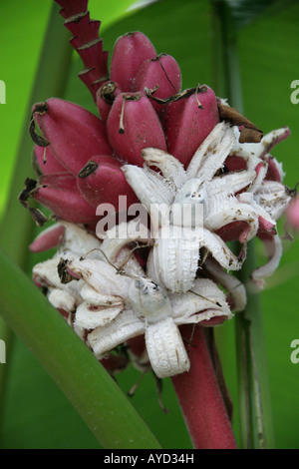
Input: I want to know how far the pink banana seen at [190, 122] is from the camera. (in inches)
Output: Roughly 20.6in from the viewpoint.
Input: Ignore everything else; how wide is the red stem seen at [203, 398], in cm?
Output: My estimate is 2.8cm.
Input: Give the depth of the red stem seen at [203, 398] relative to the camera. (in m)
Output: It's 0.547m away.
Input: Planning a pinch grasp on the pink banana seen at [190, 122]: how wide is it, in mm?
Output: 32mm wide.
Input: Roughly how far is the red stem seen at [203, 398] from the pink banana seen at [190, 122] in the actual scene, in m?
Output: approx 0.183m
